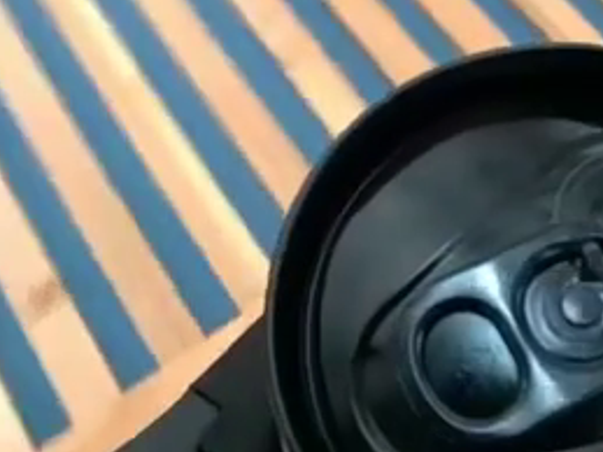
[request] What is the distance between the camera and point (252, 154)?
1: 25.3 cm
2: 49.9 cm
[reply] 1
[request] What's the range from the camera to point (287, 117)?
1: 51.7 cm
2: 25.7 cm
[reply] 2
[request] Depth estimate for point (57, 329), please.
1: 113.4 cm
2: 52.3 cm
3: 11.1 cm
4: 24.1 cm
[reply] 4
